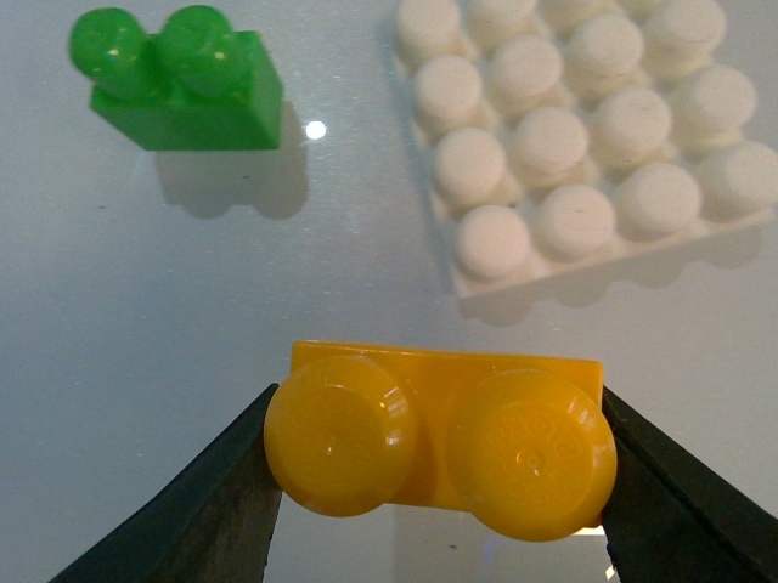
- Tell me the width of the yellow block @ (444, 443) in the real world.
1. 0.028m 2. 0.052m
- 1. 0.028m
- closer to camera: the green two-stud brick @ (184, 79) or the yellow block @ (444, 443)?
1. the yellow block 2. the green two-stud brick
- 1. the yellow block
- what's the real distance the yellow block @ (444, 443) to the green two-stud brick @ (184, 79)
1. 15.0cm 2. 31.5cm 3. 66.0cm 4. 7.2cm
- 1. 15.0cm
